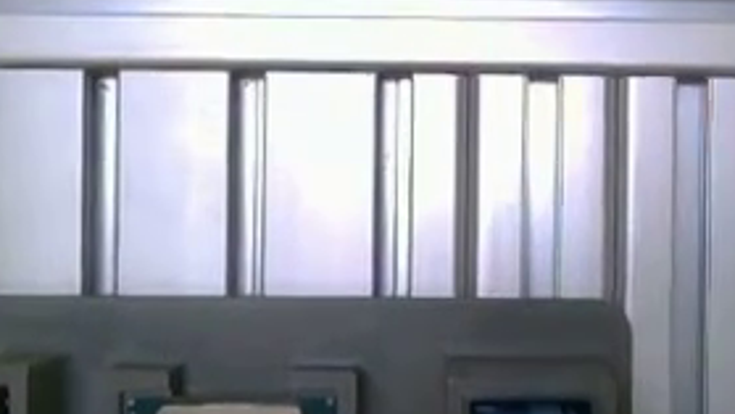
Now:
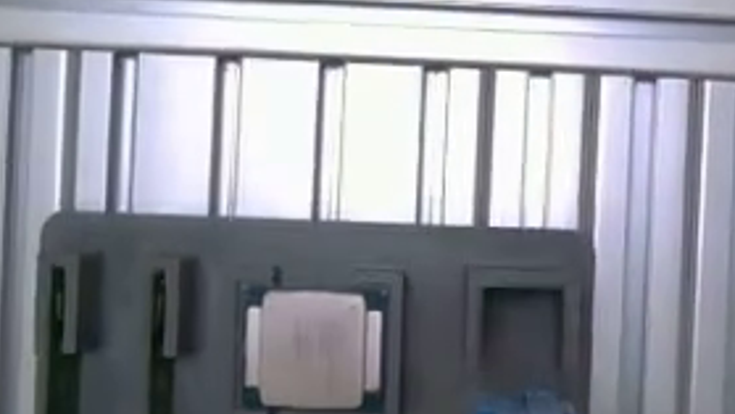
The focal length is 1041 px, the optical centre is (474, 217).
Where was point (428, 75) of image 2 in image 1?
[384, 84]
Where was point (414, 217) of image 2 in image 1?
[372, 287]
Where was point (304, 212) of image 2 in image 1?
[216, 284]
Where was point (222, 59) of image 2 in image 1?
[93, 73]
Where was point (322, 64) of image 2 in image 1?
[234, 75]
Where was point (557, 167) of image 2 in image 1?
[570, 207]
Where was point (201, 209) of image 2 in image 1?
[72, 285]
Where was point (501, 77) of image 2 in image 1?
[487, 84]
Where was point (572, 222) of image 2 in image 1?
[596, 287]
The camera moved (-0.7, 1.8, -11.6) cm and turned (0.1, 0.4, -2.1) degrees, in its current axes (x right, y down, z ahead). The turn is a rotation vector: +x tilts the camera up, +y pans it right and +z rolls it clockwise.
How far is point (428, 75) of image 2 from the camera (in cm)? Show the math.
Same point in image 1: (384, 84)
Lens distortion: small
With the camera's turn undone = (384, 84) rotated by (-0.1, -0.4, 2.1) degrees = (382, 82)
Parallax in x = 382 - 428 = -46 px
Pixels from centre = 382 - 474 = -92 px
Depth = (focal length * move right - pixels from centre * move ahead) / parallax = (1041 * (-0.7) - (-92) * (-11.6)) / (-46) = (-728.7 - 1067.2) / (-46) = -1795.9 / (-46) = 39.0 cm
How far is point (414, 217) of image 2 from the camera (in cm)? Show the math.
Same point in image 1: (372, 287)
Lens distortion: small
With the camera's turn undone = (372, 287) rotated by (-0.1, -0.4, 2.1) degrees = (362, 285)
Parallax in y = 285 - 217 = 68 px
Pixels from centre = 285 - 217 = 68 px
Depth = (focal length * move down - pixels from centre * move ahead) / parallax = (1041 * 1.8 - 68 * (-11.6)) / 68 = (1873.8 - (-788.8)) / 68 = 2662.6 / 68 = 39.2 cm
